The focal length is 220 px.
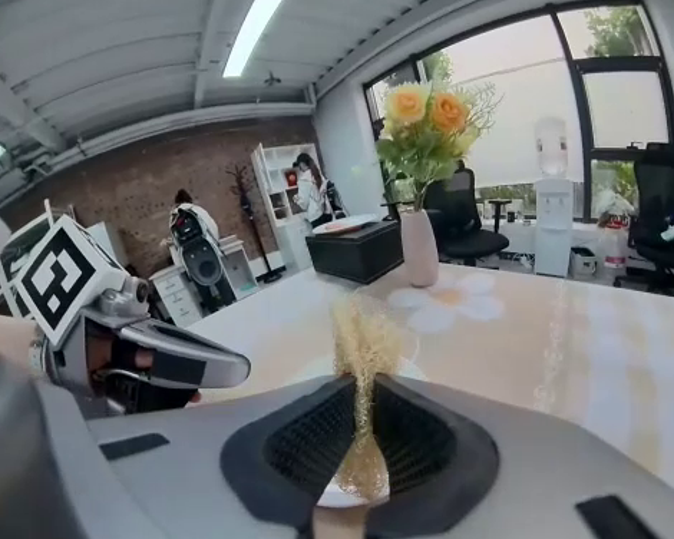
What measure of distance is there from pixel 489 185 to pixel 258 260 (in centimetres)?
317.0

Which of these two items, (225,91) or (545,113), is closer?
(545,113)

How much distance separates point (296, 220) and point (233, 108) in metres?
1.80

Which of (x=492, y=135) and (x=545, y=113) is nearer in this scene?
(x=545, y=113)

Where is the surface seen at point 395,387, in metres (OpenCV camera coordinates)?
(0.025, 0.054, 0.088)

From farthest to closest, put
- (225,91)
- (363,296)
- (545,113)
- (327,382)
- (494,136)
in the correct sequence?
(225,91), (494,136), (545,113), (363,296), (327,382)

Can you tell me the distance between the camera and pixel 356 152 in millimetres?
2923

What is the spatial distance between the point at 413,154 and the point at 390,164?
1.55 inches

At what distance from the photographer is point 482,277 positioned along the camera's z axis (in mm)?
311

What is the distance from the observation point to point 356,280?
43.2 cm

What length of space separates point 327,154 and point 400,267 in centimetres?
350.4

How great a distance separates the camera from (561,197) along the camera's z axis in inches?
42.59

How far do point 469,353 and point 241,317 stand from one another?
40.0 cm

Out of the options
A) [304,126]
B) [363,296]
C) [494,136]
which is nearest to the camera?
[363,296]

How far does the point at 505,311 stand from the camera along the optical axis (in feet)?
0.73

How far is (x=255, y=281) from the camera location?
284.6cm

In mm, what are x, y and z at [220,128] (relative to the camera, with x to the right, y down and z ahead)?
(-1688, -1956, 2598)

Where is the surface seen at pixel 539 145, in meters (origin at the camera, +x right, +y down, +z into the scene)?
(1.573, -1.008, 1.132)

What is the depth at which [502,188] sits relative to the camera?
1839 millimetres

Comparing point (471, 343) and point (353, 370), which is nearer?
point (353, 370)

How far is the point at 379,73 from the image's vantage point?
2.31m

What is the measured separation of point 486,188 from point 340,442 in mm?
2704

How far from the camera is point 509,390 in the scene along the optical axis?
134 mm
